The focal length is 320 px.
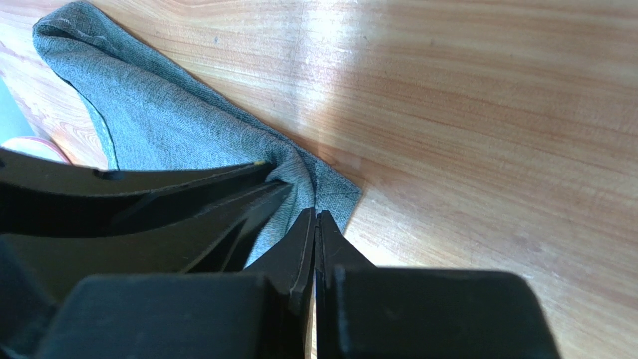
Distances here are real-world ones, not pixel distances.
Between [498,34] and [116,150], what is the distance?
1.007ft

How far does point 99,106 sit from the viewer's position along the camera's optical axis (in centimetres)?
24.9

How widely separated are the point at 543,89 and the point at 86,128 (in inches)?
16.72

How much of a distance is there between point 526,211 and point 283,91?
110 millimetres

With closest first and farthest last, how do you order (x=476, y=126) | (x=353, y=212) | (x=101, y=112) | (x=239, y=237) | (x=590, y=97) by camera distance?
(x=590, y=97) → (x=476, y=126) → (x=239, y=237) → (x=353, y=212) → (x=101, y=112)

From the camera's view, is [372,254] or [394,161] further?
[372,254]

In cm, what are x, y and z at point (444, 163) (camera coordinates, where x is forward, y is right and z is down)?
(12.0, 4.8, -0.6)

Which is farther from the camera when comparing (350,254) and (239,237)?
(239,237)

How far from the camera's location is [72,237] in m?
0.096

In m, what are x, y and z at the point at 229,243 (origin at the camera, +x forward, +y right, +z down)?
(0.120, -0.032, 0.024)

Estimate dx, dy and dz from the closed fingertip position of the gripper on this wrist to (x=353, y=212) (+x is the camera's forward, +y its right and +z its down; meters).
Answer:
(0.013, 0.020, 0.000)

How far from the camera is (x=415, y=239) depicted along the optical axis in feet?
0.480

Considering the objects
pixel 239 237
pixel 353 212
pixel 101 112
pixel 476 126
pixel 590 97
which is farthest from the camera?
pixel 101 112

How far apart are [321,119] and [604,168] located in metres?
0.099

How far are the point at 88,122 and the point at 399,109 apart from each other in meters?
0.361

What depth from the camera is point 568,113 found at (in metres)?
0.089

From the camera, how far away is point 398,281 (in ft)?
0.110

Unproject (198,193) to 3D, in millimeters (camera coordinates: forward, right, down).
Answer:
(131, -48, 6)

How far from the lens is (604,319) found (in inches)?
4.39

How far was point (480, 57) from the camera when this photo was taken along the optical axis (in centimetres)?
9.6

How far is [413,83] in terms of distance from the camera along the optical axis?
11.2cm

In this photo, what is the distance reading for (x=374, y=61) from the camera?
11.7 centimetres

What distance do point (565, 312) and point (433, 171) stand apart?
0.234ft

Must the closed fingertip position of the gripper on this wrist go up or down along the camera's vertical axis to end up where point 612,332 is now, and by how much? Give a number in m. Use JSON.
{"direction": "down", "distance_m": 0.037}

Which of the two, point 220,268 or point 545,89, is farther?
point 220,268

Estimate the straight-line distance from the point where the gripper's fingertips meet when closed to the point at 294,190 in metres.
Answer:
0.021

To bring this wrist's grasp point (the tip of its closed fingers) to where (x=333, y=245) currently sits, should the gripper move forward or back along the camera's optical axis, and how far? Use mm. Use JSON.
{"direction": "back", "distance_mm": 52}
